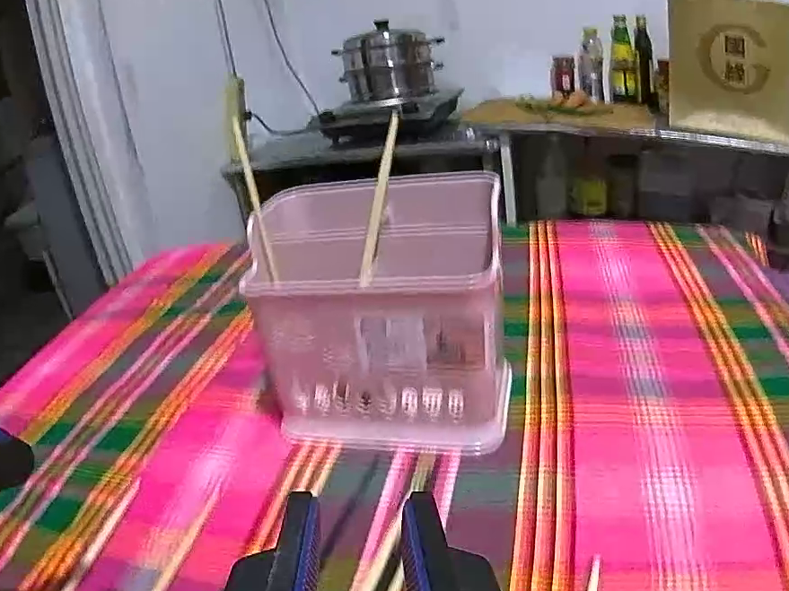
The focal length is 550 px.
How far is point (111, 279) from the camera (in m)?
1.42
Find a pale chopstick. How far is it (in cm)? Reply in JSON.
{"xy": [377, 213], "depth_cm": 30.7}
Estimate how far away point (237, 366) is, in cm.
45.5
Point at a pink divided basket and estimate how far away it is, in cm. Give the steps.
Position in the image: (397, 359)
Endpoints: (256, 327), (500, 311)
Size in pixels = sqrt((500 - 256)^2 + (327 - 311)^2) = 245 px
Actual size ≈ 13.9 cm
Depth = focal length * actual size / size in pixels = 550 * 13.9 / 245 = 31.2 cm
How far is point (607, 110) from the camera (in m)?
1.10
